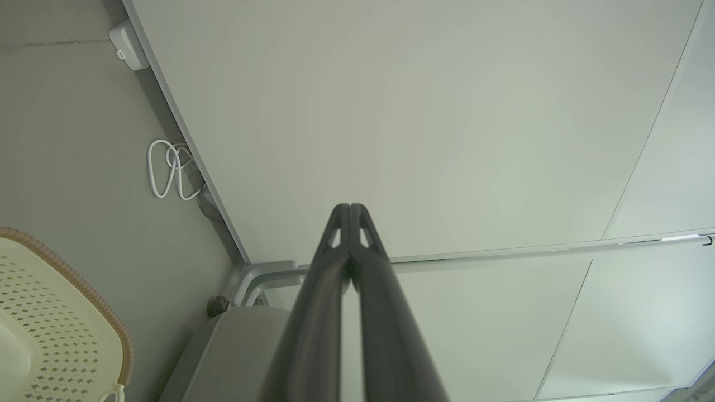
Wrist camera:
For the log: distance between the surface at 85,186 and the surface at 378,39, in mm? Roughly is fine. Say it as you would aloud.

six hundred thirty-seven millimetres

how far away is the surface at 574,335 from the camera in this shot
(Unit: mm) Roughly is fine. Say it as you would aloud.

one thousand seventy-one millimetres

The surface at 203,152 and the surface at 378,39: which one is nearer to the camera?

the surface at 378,39

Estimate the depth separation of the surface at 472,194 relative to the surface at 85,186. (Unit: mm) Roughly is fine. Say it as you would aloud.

two hundred seventy-nine millimetres

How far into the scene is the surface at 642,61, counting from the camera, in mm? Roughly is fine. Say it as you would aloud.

five hundred fifty-nine millimetres

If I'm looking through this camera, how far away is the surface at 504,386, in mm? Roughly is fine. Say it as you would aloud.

one thousand three hundred fifty millimetres

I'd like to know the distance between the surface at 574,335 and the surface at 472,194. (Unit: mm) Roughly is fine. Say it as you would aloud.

eight hundred sixty-one millimetres

